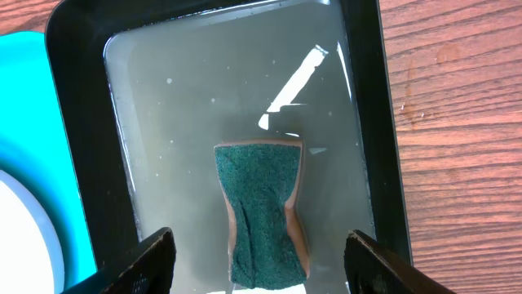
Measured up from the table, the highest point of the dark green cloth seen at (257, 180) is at 31 mm.
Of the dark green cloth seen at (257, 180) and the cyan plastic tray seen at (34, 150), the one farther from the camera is the cyan plastic tray.
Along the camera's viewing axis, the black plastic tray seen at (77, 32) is 166 mm out.
